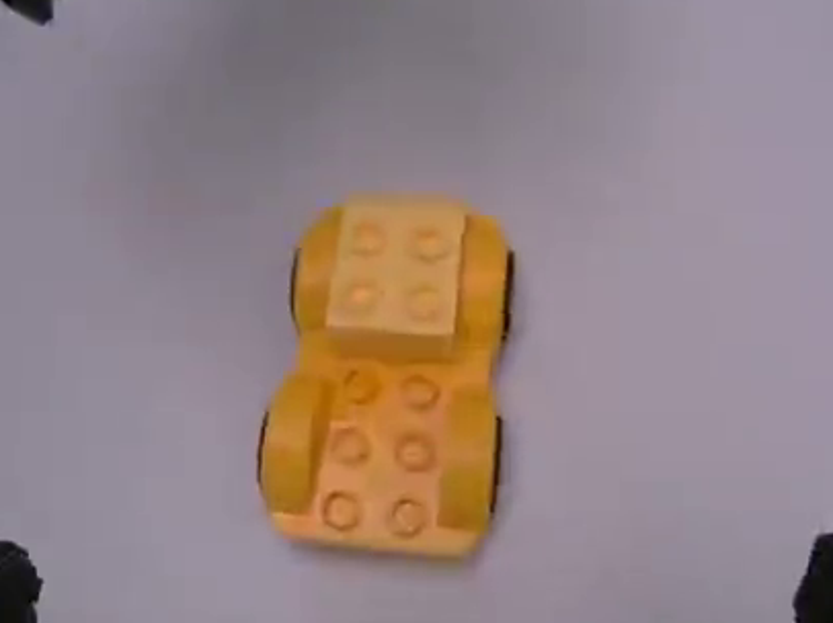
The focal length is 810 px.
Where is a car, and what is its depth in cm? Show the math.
Pixel: (384, 427)
Opposite edges: (370, 550), (405, 195)
Apparent size = √((405 − 370)² + (550 − 195)²) = 357 px
Real size ≈ 9.0 cm
Depth = focal length × real size ÷ apparent size = 810 × 9.0 ÷ 357 = 20.4 cm
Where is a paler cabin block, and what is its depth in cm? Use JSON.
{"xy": [397, 271], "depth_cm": 20.2}
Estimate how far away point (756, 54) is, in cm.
28.2
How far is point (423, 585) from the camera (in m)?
0.21
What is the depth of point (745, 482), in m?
0.22
